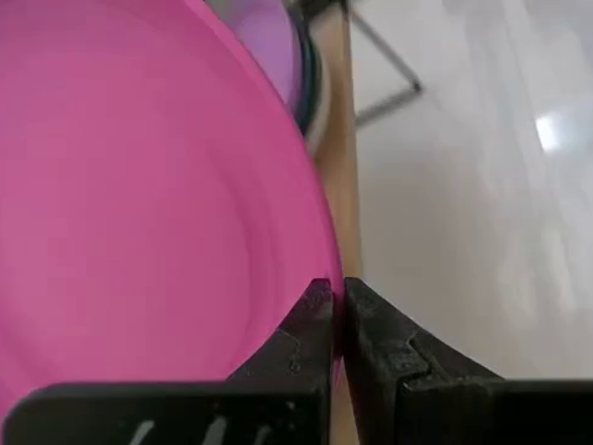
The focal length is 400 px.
- The surface at <555, 100> is how far from the camera? Answer in metres. Digits only.
= 0.340
- I need the actual distance from the surface at <473, 257> to the surface at <27, 219>, not the on-screen one. Answer in metres. Digits only.
= 0.333
- How far back from the surface at <27, 219> is the surface at <324, 38> along the optical axis? Answer in metres. Digits only.
= 0.204
- Is the surface at <473, 257> less than 0.7 m out from the lens?
= Yes.
- Measure the straight-line distance from the surface at <473, 177> to the surface at <324, 38>. Answer in metres. Digits only.
= 0.189
- What depth would a depth sensor at the camera report for the surface at <473, 177>? Answer in metres. Digits only.
= 0.377
